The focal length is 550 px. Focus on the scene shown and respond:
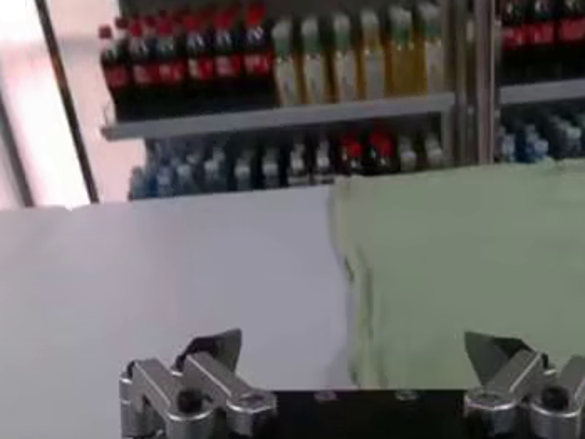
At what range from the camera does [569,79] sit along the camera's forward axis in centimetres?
95.6

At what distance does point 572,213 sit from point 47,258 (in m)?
0.488

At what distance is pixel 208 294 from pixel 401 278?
0.155m

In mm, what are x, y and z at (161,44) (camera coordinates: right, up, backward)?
(-236, 319, -1011)

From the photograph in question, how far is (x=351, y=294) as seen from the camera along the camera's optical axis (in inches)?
16.98

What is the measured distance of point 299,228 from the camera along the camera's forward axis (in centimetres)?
52.5

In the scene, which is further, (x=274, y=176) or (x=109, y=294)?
(x=274, y=176)

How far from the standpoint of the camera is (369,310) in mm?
409

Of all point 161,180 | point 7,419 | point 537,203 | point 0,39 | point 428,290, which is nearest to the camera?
point 7,419

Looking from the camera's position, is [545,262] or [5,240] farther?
[5,240]

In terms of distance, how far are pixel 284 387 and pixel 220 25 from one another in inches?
32.11

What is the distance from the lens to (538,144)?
103.9 centimetres

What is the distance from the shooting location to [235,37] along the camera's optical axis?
100.5 centimetres

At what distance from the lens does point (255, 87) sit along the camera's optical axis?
1021mm

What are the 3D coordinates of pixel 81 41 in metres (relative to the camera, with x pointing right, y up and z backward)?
(-0.502, 0.426, -1.332)

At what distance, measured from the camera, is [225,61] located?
0.999 m

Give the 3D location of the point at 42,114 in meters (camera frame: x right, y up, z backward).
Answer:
(-0.788, 0.332, -1.780)

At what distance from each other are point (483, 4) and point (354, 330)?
29.91 inches

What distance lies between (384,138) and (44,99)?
119.3cm

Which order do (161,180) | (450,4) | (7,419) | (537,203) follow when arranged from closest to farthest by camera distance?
(7,419) < (537,203) < (450,4) < (161,180)

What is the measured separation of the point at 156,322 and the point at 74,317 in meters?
0.070

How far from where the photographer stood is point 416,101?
0.998 meters
